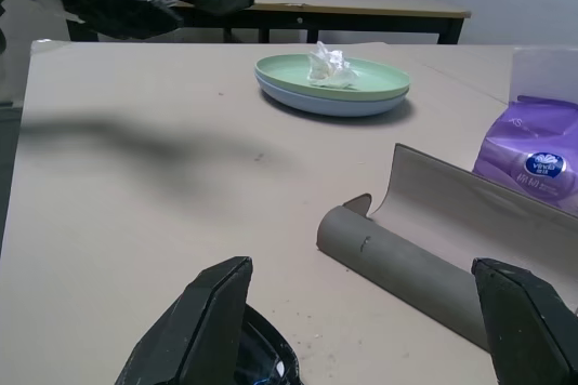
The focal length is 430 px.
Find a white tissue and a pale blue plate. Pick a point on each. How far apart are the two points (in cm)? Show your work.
White tissue: at (330, 71), depth ≈ 50.7 cm
Pale blue plate: at (312, 104), depth ≈ 45.3 cm
Gap in the image plane ≈ 5.9 cm
Depth gap = 50.7 − 45.3 = 5.4 cm
Distance = √(gap in the image plane² + depth gap²) = √(5.9² + 5.4²) = 8.0 cm
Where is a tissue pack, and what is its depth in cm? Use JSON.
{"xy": [562, 147], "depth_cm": 34.5}
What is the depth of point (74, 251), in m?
0.247
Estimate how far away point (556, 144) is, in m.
0.349
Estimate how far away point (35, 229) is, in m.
0.258
